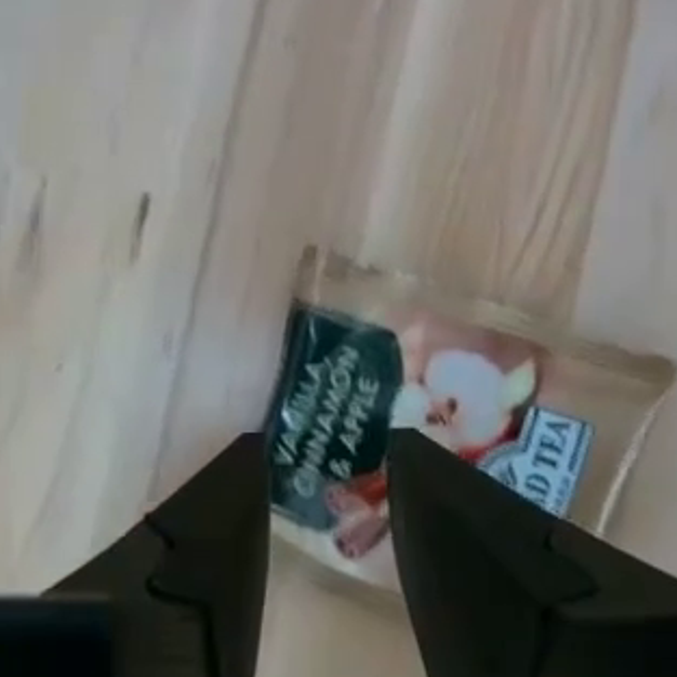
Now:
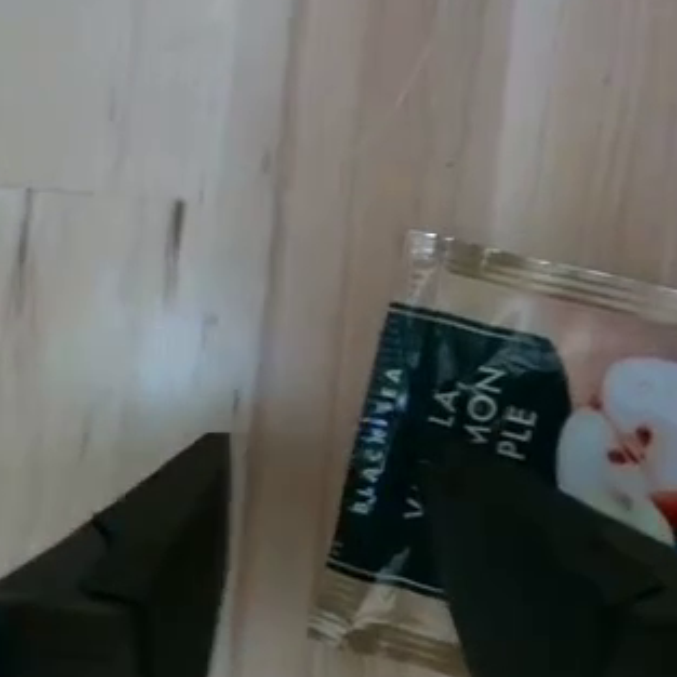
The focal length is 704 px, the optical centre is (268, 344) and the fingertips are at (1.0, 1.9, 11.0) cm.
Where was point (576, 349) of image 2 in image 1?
[411, 340]
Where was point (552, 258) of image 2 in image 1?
[404, 269]
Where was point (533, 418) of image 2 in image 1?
[375, 388]
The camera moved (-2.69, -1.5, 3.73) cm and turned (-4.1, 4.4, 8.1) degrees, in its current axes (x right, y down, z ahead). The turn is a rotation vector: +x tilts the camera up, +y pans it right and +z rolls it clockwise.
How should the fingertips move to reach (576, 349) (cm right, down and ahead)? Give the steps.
Match in image 1: (411, 340)
Lens distortion: small
Corrected for the turn = (411, 340) rotated by (4.1, -4.4, -8.1) degrees = (351, 274)
Parallax in x = 351 - 576 = -225 px
Pixels from centre = 351 - 268 = 83 px
Depth = (focal length · move right - pixels from centre · move ahead) / parallax = (704 · (-2.69) - 83 · 3.73) / (-225) = (-1893.76 - 309.59) / (-225) = -2203.35 / (-225) = 9.8 cm
Right of the camera = (x - centre x) · depth / focal length = (576 - 268) · 9.8 / 704 = 4.3 cm
Down from the camera = (y - centre y) · depth / focal length = (349 - 344) · 9.8 / 704 = 0.1 cm
Offset = (right, down, depth) - fingertips = (4.3, 0.1, 9.8) - (1.0, 1.9, 11.0) = (3.3, -1.8, -1.2) cm
Is that point where the fingertips would close? no
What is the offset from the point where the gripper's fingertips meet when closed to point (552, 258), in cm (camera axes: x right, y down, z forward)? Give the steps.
Match in image 1: (404, 269)
Lens distortion: small
Corrected for the turn = (404, 269) rotated by (4.1, -4.4, -8.1) degrees = (335, 204)
Parallax in x = 335 - 552 = -217 px
Pixels from centre = 335 - 268 = 67 px
Depth = (focal length · move right - pixels from centre · move ahead) / parallax = (704 · (-2.69) - 67 · 3.73) / (-217) = (-1893.76 - 249.91) / (-217) = -2143.67 / (-217) = 9.9 cm
Right of the camera = (x - centre x) · depth / focal length = (552 - 268) · 9.9 / 704 = 4.0 cm
Down from the camera = (y - centre y) · depth / focal length = (258 - 344) · 9.9 / 704 = -1.2 cm
Offset = (right, down, depth) - fingertips = (4.0, -1.2, 9.9) - (1.0, 1.9, 11.0) = (3.0, -3.1, -1.1) cm
Is that point where the fingertips would close? no
